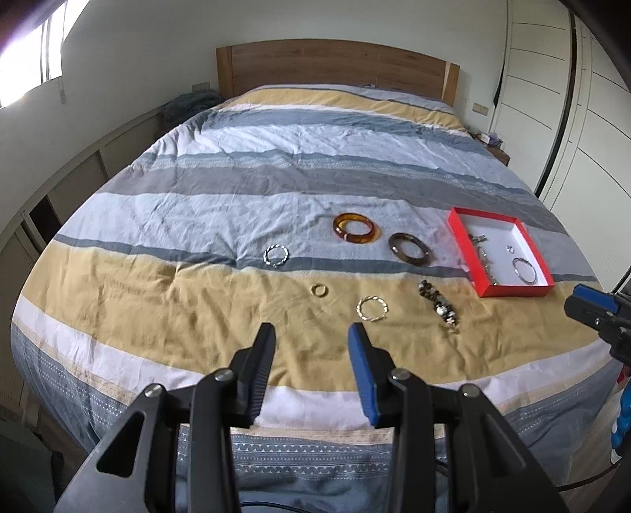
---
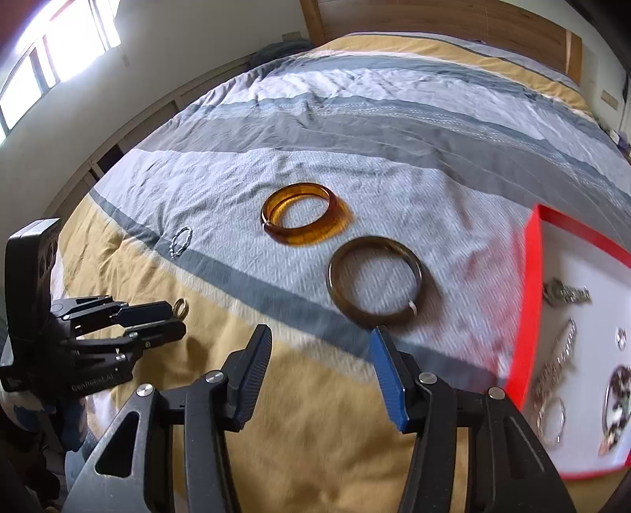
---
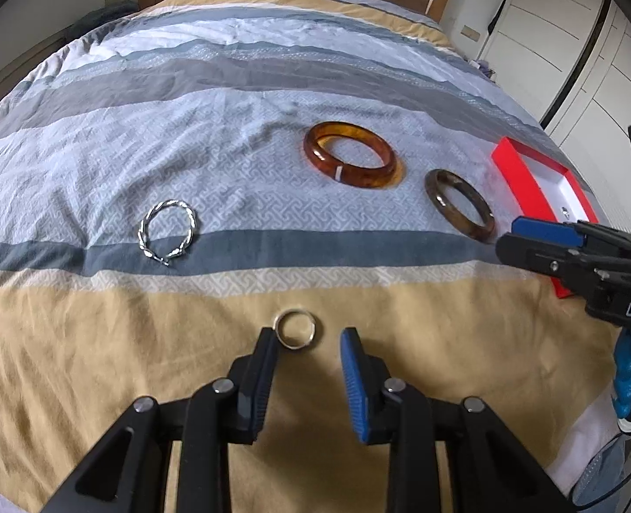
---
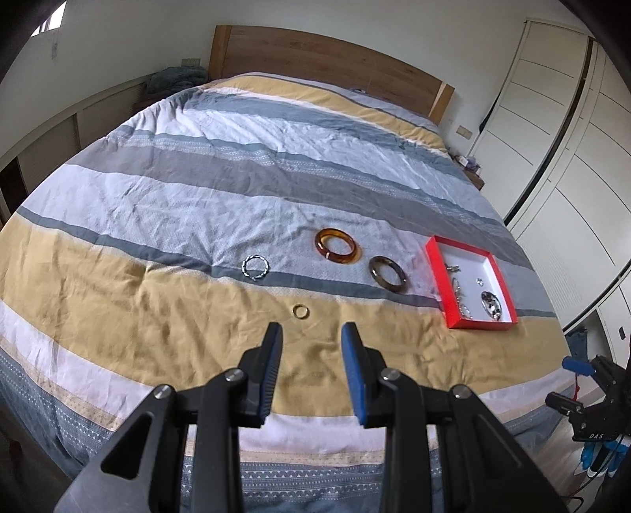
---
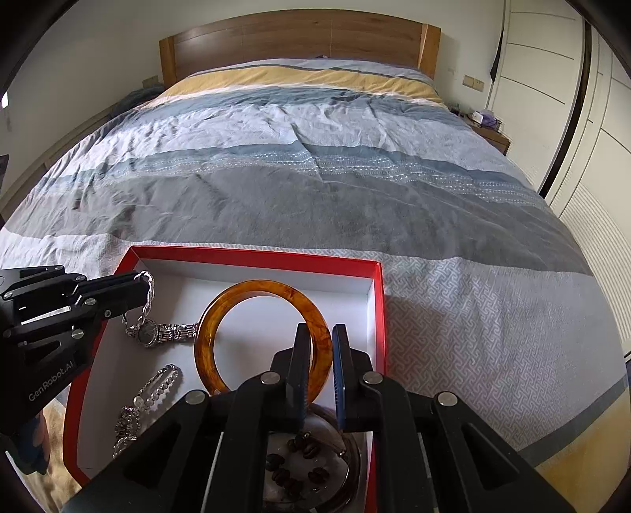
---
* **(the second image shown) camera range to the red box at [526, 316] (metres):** 0.119
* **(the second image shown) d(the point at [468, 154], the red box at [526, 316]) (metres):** 0.227
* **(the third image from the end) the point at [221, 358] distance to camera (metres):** 0.110
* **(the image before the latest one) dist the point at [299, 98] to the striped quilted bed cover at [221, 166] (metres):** 0.927
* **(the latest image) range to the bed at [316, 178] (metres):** 0.294
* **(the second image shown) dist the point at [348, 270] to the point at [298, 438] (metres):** 0.125
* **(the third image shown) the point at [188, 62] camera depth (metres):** 0.277
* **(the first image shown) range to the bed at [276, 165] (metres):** 0.599
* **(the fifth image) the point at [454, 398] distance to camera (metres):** 0.061
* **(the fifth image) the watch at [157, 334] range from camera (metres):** 0.150
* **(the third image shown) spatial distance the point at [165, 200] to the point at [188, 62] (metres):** 0.289
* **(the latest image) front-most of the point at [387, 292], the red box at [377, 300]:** red box at [377, 300]
